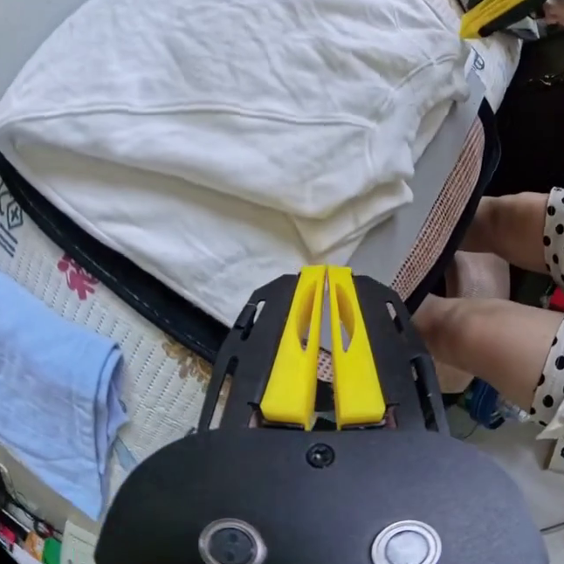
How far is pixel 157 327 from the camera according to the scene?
345 mm

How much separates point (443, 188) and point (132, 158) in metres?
0.531

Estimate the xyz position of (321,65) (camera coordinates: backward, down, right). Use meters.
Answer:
(-0.250, -0.292, 0.040)

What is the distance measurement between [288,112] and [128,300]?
33.0 cm

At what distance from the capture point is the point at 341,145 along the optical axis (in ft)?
0.954

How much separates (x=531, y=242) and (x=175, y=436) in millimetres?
969

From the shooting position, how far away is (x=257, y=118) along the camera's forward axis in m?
0.265

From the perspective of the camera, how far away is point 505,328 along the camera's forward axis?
407mm

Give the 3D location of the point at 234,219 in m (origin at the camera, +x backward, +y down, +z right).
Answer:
(-0.310, -0.079, -0.063)

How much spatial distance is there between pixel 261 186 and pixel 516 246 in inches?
29.36

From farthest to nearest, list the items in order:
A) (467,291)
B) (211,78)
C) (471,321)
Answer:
(467,291) > (471,321) > (211,78)

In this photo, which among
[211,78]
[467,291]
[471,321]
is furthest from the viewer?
[467,291]

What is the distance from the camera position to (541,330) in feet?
1.062

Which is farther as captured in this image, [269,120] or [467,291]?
[467,291]

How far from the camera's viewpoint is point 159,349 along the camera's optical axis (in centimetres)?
35.2

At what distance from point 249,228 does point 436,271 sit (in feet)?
1.330

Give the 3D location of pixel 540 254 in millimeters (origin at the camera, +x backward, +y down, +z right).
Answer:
(-416, -62, 695)

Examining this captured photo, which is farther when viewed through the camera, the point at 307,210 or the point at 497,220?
the point at 497,220

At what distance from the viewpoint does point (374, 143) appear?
296mm

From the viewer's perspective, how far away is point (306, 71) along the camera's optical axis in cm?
25.0

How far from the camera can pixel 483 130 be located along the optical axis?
1.277 ft

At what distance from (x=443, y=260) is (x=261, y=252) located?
0.412 meters
